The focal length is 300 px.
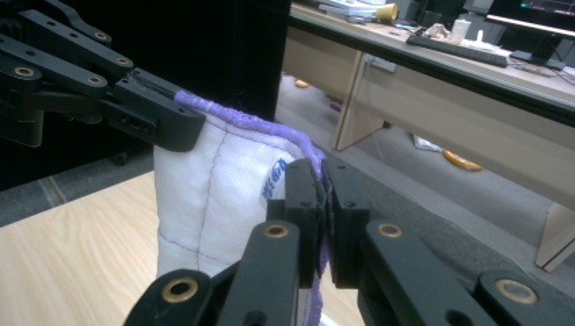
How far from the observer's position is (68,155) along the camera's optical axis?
1291 mm

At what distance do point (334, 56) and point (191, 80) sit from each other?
2.688 feet

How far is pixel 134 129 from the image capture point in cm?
13.3

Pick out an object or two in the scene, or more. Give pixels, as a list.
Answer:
- cloth [219, 197]

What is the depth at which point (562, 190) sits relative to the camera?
1.198 m

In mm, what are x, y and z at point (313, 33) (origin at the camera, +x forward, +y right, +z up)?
(1124, 103, 494)

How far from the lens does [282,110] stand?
2.208m

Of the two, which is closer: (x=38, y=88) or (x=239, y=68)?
(x=38, y=88)

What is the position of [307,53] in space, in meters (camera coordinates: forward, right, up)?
(1.820, 0.124, 0.673)

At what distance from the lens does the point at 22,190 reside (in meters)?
1.292

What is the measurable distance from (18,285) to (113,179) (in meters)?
1.166

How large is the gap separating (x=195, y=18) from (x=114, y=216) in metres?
0.994

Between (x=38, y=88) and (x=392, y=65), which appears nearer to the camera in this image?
(x=38, y=88)

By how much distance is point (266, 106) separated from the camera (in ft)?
4.882

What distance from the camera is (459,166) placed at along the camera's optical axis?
1934 mm

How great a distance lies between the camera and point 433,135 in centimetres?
146.5

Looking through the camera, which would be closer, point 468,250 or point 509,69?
point 509,69

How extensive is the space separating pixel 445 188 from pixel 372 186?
469 millimetres
